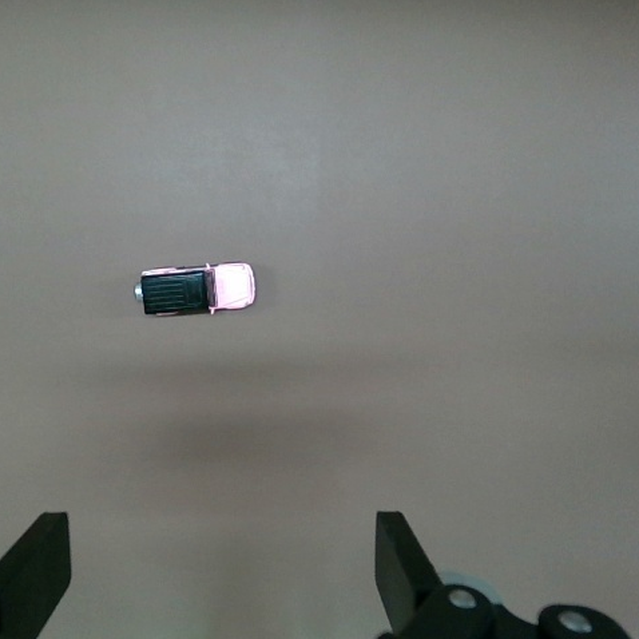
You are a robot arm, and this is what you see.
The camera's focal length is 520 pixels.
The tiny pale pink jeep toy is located 41.7 cm from the end effector's fingertips.
